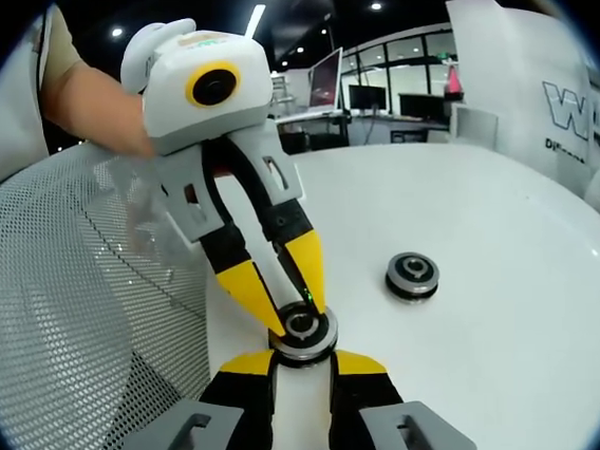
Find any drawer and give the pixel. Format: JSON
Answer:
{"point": null}
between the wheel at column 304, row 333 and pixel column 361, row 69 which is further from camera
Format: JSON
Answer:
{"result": "pixel column 361, row 69"}
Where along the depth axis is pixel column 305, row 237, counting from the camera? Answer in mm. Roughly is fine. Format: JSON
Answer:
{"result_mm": 124}
